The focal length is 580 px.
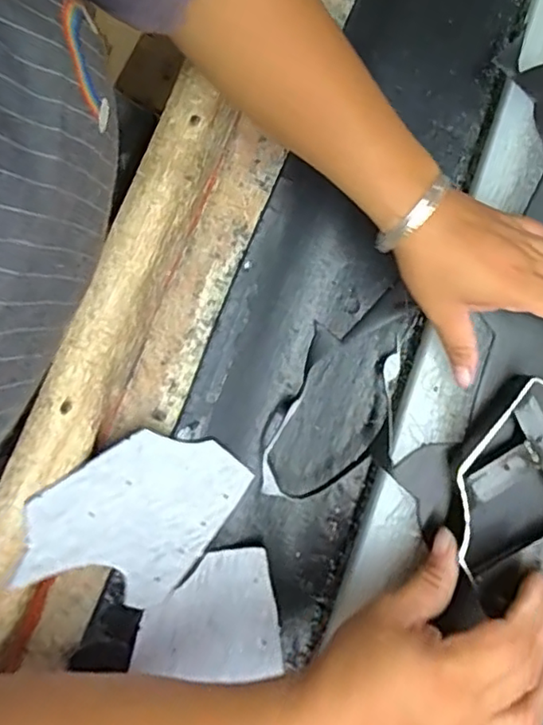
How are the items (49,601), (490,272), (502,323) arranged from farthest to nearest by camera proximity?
(49,601) > (502,323) > (490,272)

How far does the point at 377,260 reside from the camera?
0.445 metres

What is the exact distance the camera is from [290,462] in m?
0.460

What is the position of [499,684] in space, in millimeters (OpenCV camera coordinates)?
(120, 152, 340)

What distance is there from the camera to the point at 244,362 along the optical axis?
1.473ft

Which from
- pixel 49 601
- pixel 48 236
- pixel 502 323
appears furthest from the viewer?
pixel 49 601

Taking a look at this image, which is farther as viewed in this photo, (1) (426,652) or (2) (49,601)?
(2) (49,601)

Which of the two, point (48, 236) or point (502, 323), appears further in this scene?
point (502, 323)

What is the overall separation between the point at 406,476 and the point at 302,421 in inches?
3.29

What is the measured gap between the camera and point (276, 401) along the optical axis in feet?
1.501

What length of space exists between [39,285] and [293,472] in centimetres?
25.2

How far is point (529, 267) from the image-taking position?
0.340 metres

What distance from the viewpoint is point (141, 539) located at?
0.448 metres

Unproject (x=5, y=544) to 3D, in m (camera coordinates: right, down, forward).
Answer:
(-0.149, 0.093, 0.427)

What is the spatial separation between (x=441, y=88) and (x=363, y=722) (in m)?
0.401

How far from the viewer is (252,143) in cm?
42.8

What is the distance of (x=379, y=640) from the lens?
1.182 ft

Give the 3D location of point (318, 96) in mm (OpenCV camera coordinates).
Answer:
(26, -154, 314)

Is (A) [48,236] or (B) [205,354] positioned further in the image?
(B) [205,354]

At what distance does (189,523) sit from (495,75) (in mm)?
406

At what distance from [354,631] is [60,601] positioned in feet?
0.652

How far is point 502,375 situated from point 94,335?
278 millimetres

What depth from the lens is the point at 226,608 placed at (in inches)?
18.37
